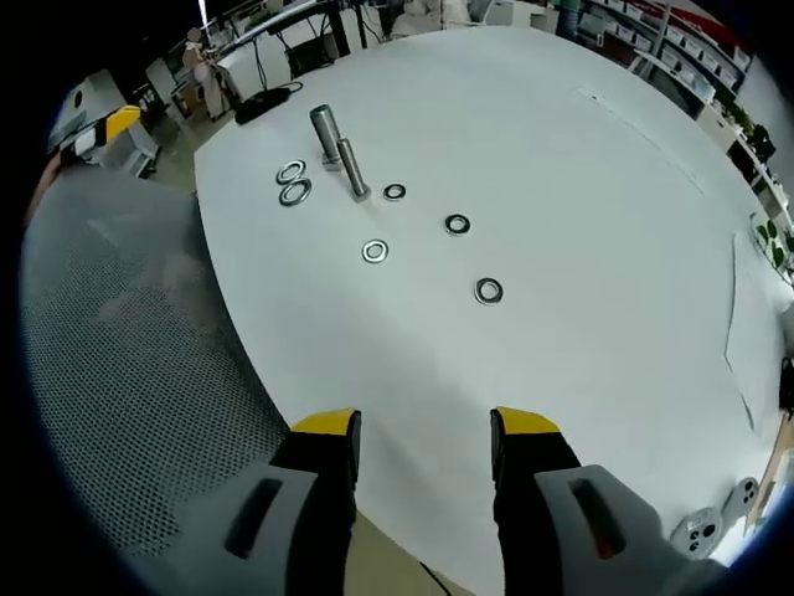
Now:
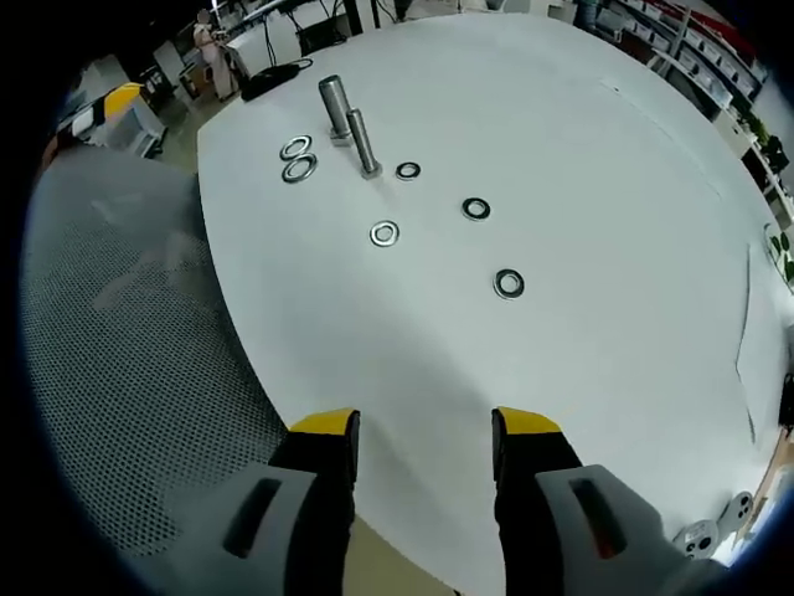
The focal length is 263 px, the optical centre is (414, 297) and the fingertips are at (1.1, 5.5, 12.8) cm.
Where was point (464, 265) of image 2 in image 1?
[447, 277]
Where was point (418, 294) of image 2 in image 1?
[407, 305]
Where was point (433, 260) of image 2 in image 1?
[420, 273]
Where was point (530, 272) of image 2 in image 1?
[510, 279]
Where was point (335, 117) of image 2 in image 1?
[326, 144]
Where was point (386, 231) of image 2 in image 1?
[376, 249]
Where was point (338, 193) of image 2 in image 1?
[330, 215]
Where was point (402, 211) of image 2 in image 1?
[390, 230]
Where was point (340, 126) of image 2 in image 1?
[331, 152]
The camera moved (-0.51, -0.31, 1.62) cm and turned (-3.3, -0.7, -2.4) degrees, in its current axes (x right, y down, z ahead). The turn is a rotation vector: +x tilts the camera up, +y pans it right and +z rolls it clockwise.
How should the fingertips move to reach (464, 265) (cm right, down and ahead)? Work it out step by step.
In image 1: (447, 277)
Lens distortion: too large to triangulate
Estimated depth ≈ 16.0 cm
Right of the camera = (x - centre x) × depth / focal length = (464 - 414) × 16.0 / 263 = 3.0 cm
Down from the camera = (y - centre y) × depth / focal length = (265 - 297) × 16.0 / 263 = -1.9 cm
Offset = (right, down, depth) - fingertips = (3.0, -1.9, 16.0) - (1.1, 5.5, 12.8) = (1.9, -7.4, 3.2) cm
If I closed now, would that point be between the fingertips? no
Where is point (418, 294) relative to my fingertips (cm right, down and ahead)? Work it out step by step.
In image 1: (407, 305)
Lens distortion: small
With the camera's turn undone = (407, 305) rotated by (3.3, 0.7, 2.4) degrees = (410, 290)
Disparity in x = 410 - 418 = -8 px, too small to triangulate
Estimated depth ≈ 15.7 cm
Right of the camera = (x - centre x) × depth / focal length = (418 - 414) × 15.7 / 263 = 0.2 cm
Down from the camera = (y - centre y) × depth / focal length = (294 - 297) × 15.7 / 263 = -0.2 cm
Offset = (right, down, depth) - fingertips = (0.2, -0.2, 15.7) - (1.1, 5.5, 12.8) = (-0.9, -5.7, 2.9) cm
If I closed now, would that point be between the fingertips? no
